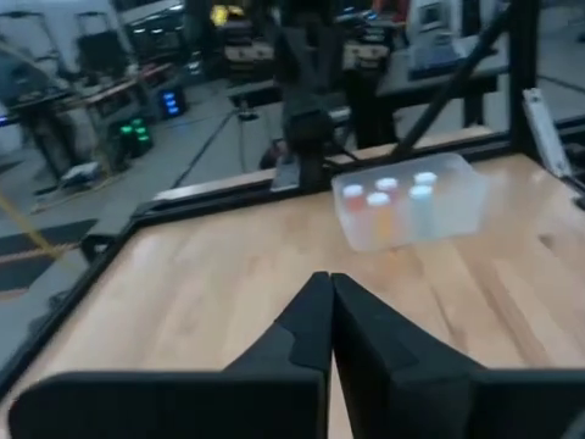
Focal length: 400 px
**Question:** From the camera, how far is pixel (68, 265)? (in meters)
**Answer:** 2.691

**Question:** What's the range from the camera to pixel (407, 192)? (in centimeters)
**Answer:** 57.3

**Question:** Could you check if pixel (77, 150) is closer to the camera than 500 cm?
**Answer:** yes

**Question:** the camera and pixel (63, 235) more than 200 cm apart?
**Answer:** yes

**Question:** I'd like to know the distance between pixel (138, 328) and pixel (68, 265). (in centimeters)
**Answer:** 257.6

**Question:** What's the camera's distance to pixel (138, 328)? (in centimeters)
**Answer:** 49.5

